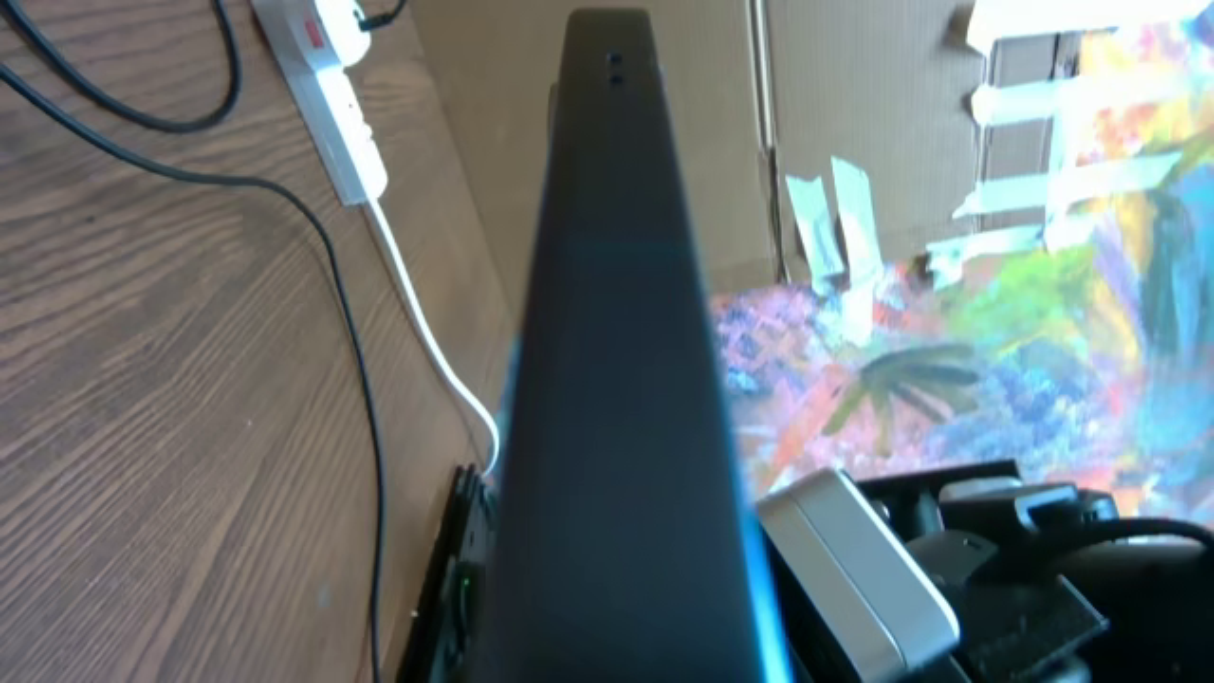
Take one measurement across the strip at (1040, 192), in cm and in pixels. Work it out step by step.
Real size ≈ 31.7 cm
Opposite edges: (962, 205), (1165, 173)
Size in pixels = √((1165 - 962)² + (205 - 173)²) = 206 px
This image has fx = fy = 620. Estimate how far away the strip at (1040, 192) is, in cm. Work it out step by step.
Distance = focal length · real size / size in pixels = 620 · 31.7 / 206 = 95.4 cm
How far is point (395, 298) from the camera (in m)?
0.566
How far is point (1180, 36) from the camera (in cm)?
86.3
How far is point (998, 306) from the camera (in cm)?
104.4
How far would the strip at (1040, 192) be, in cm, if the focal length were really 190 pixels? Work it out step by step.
Distance = focal length · real size / size in pixels = 190 · 31.7 / 206 = 29.2 cm
